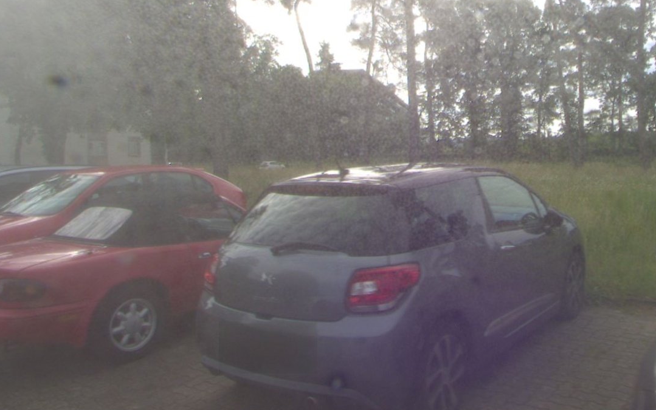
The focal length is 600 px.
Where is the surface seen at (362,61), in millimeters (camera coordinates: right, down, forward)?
(3668, -14307, 61491)

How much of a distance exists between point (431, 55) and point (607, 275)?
48.9 metres

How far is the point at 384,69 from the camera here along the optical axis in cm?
5926

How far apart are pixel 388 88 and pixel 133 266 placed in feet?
189

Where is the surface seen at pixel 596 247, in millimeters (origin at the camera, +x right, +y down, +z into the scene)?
(3207, 499, 6774)

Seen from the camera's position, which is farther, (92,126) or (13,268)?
(92,126)

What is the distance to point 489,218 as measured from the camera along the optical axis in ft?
13.1

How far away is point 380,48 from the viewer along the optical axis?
6116cm

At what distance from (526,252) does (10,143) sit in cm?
6611

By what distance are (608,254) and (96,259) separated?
520 centimetres

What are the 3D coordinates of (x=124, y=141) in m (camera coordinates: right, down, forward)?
(-22.01, -6.94, 70.48)

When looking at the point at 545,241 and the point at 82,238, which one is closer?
the point at 545,241

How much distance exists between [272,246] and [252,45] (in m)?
14.5

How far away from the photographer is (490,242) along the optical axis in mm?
3845

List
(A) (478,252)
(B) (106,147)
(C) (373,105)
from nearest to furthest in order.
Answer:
1. (A) (478,252)
2. (C) (373,105)
3. (B) (106,147)

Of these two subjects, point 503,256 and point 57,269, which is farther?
point 57,269

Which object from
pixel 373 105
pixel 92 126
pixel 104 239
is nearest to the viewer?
pixel 104 239

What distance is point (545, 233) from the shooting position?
4.65 meters

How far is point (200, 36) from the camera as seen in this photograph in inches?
768

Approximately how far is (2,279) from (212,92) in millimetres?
14384

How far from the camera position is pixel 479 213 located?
3.88 metres

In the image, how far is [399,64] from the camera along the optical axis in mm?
59765

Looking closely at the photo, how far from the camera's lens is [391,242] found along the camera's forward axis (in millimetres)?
3216
